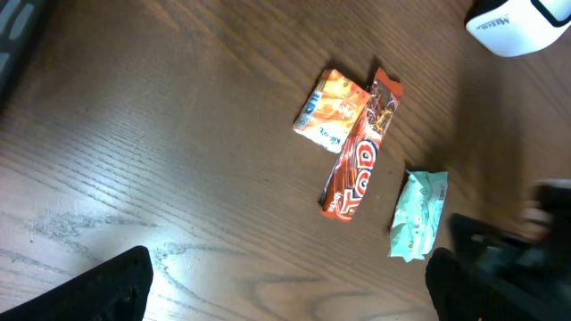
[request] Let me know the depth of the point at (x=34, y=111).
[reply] 9.6 in
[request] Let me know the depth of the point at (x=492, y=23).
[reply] 12.8 in
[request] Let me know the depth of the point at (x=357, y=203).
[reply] 13.4 in
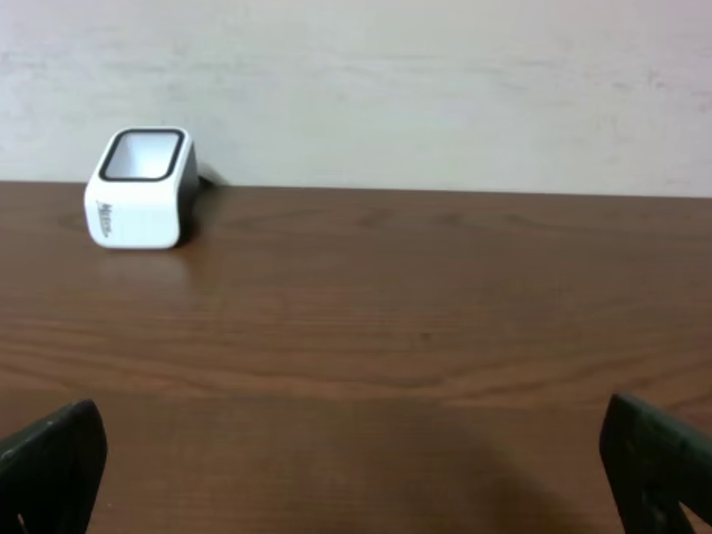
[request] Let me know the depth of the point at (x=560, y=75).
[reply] 20.9 in
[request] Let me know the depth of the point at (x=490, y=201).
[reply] 22.9 in
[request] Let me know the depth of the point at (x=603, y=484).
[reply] 10.6 in
